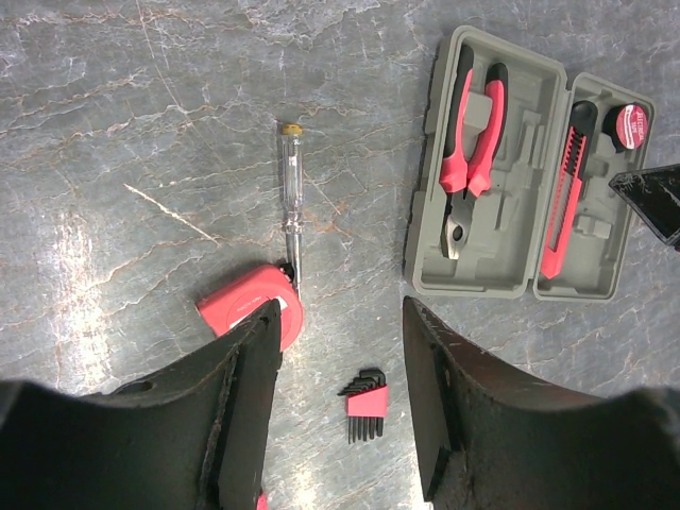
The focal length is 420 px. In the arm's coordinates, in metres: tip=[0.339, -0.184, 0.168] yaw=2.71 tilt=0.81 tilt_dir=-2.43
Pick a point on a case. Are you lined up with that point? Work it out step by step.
Case: pixel (499, 262)
Going straight down, the gripper lands at: (252, 256)
Error right in the picture ≈ 0.217 m
Error up in the picture ≈ -0.018 m
Picture right, in the arm's axes = (cos(yaw), sin(yaw)) = (cos(2.71), sin(2.71)) = (-0.908, 0.418)
Picture up, in the arm's axes = (-sin(yaw), cos(yaw)) = (-0.418, -0.908)
Move = error right * picture right + error up * picture up = 0.217 * (-0.908, 0.418) + (-0.018) * (-0.418, -0.908) = (-0.190, 0.107) m
Target = tip + move = (0.339, -0.184) + (-0.190, 0.107) = (0.149, -0.077) m
Length of the move = sqrt((-0.190)^2 + 0.107^2) = 0.218 m
Lined up (within 0.02 m)? 0.218 >= 0.02, so no
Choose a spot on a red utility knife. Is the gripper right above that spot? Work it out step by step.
Red utility knife: pixel (584, 112)
Going straight down, the gripper lands at: (252, 256)
Error right in the picture ≈ 0.289 m
Error up in the picture ≈ 0.116 m
Picture right, in the arm's axes = (cos(yaw), sin(yaw)) = (cos(2.71), sin(2.71)) = (-0.908, 0.418)
Picture up, in the arm's axes = (-sin(yaw), cos(yaw)) = (-0.418, -0.908)
Move = error right * picture right + error up * picture up = 0.289 * (-0.908, 0.418) + 0.116 * (-0.418, -0.908) = (-0.311, 0.015) m
Target = tip + move = (0.339, -0.184) + (-0.311, 0.015) = (0.028, -0.169) m
Length of the move = sqrt((-0.311)^2 + 0.015^2) = 0.311 m
Lined up (within 0.02 m)? 0.311 >= 0.02, so no
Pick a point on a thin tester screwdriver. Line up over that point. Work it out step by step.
Thin tester screwdriver: pixel (291, 132)
Going straight down, the gripper lands at: (252, 256)
Error right in the picture ≈ 0.024 m
Error up in the picture ≈ 0.084 m
Picture right, in the arm's axes = (cos(yaw), sin(yaw)) = (cos(2.71), sin(2.71)) = (-0.908, 0.418)
Picture up, in the arm's axes = (-sin(yaw), cos(yaw)) = (-0.418, -0.908)
Move = error right * picture right + error up * picture up = 0.024 * (-0.908, 0.418) + 0.084 * (-0.418, -0.908) = (-0.057, -0.066) m
Target = tip + move = (0.339, -0.184) + (-0.057, -0.066) = (0.282, -0.250) m
Length of the move = sqrt((-0.057)^2 + (-0.066)^2) = 0.087 m
Lined up already (within 0.02 m)? 0.087 >= 0.02, so no
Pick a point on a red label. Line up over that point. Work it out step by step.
Red label: pixel (631, 122)
Going straight down, the gripper lands at: (252, 256)
Error right in the picture ≈ 0.357 m
Error up in the picture ≈ 0.113 m
Picture right, in the arm's axes = (cos(yaw), sin(yaw)) = (cos(2.71), sin(2.71)) = (-0.908, 0.418)
Picture up, in the arm's axes = (-sin(yaw), cos(yaw)) = (-0.418, -0.908)
Move = error right * picture right + error up * picture up = 0.357 * (-0.908, 0.418) + 0.113 * (-0.418, -0.908) = (-0.371, 0.047) m
Target = tip + move = (0.339, -0.184) + (-0.371, 0.047) = (-0.032, -0.137) m
Length of the move = sqrt((-0.371)^2 + 0.047^2) = 0.374 m
Lined up already (within 0.02 m)? 0.374 >= 0.02, so no
